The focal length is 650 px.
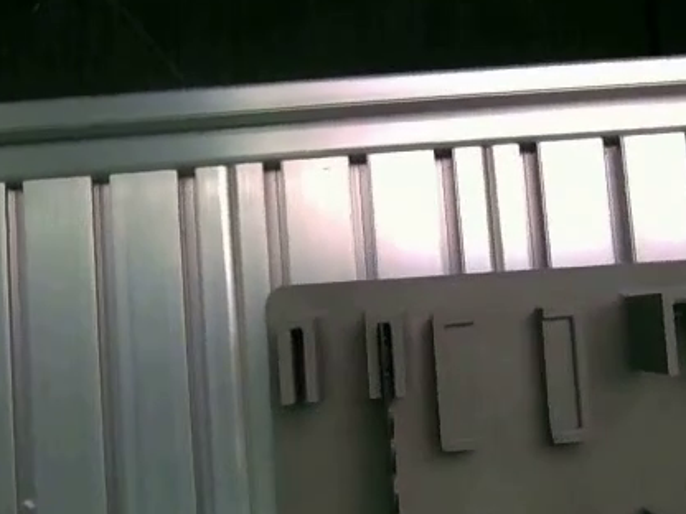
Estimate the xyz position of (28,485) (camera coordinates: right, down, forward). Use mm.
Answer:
(-137, 100, 296)

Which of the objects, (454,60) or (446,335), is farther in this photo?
(454,60)

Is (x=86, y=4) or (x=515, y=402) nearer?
(x=515, y=402)

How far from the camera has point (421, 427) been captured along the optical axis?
0.281 m

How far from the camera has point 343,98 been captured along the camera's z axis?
0.299 metres

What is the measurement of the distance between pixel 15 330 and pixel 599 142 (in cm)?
27.7

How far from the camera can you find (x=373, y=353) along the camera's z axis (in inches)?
10.64

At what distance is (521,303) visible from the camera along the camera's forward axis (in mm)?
281

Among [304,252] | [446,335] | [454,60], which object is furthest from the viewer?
[454,60]

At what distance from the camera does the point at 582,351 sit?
26.9 centimetres

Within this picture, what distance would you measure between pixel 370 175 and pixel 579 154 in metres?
0.097

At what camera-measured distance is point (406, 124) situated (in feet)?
0.977

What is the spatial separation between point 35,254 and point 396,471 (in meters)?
0.187

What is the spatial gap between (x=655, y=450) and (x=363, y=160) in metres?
0.184

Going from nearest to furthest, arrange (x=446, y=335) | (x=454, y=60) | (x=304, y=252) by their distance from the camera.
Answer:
(x=446, y=335) → (x=304, y=252) → (x=454, y=60)

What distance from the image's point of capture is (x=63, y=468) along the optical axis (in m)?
0.296

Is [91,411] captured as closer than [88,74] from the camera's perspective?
Yes

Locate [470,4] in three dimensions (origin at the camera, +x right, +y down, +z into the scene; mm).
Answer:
(211, -417, 1067)

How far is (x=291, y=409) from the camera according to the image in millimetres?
285

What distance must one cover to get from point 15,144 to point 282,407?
0.170m

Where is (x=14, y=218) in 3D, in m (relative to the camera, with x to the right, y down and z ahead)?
(-0.147, -0.017, 0.308)

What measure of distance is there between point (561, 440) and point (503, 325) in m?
0.054

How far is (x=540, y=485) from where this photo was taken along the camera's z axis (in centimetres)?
27.5
